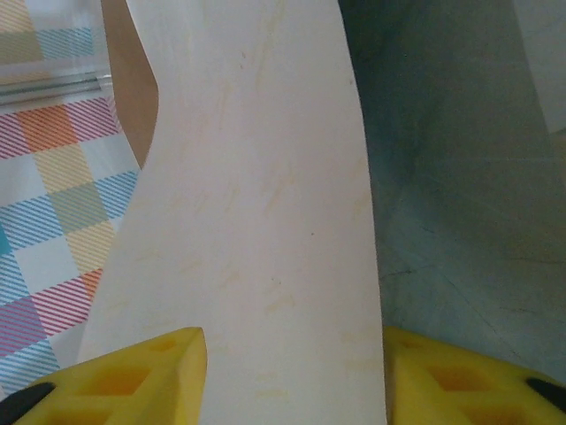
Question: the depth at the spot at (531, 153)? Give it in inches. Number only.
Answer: 3.4

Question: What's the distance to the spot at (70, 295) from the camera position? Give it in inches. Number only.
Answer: 26.5

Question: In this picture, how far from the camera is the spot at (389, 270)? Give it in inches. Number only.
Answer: 5.8

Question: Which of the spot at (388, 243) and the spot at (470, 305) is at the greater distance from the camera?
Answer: spot at (388, 243)

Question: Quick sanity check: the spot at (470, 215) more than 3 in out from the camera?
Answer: Yes.

